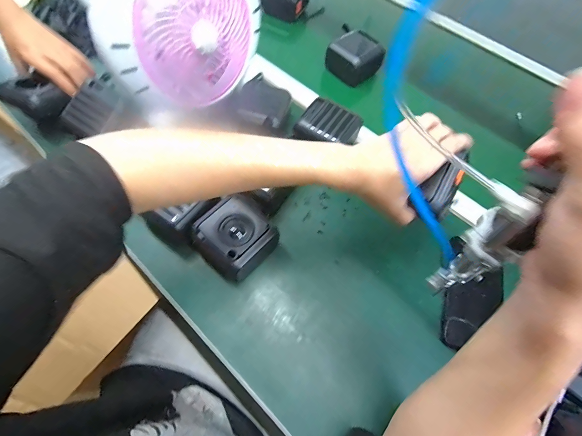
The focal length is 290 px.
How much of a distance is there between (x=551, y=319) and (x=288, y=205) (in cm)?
34.6

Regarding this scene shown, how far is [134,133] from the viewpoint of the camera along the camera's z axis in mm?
248

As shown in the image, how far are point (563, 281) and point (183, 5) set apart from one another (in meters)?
0.485

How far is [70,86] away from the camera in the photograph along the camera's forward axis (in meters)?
0.481

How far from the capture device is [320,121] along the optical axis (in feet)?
1.560

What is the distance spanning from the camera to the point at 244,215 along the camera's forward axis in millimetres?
393

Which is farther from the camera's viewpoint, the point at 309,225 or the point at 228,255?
the point at 309,225

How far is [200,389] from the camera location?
1.517ft

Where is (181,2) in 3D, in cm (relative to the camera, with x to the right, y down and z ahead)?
(-14.4, -28.2, 39.0)

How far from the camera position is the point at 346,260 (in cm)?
42.2

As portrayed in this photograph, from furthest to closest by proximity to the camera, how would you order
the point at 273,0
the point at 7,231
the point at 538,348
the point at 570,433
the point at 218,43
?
1. the point at 273,0
2. the point at 218,43
3. the point at 570,433
4. the point at 7,231
5. the point at 538,348

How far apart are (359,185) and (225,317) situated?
0.804 feet

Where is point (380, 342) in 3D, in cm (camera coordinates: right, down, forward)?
(11.1, 15.3, 35.6)

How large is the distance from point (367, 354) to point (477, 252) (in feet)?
0.669

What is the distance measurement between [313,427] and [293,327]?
112 millimetres

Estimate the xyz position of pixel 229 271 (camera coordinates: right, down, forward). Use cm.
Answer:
(-8.4, 7.5, 39.6)

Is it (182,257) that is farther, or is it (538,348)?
(182,257)

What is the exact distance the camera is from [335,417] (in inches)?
12.93

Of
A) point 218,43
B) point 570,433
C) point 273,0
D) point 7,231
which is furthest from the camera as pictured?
point 273,0

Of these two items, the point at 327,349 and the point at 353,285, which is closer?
the point at 327,349

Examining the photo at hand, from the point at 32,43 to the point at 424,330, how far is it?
69.9cm

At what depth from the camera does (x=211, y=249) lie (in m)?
0.381

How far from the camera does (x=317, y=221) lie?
1.484ft
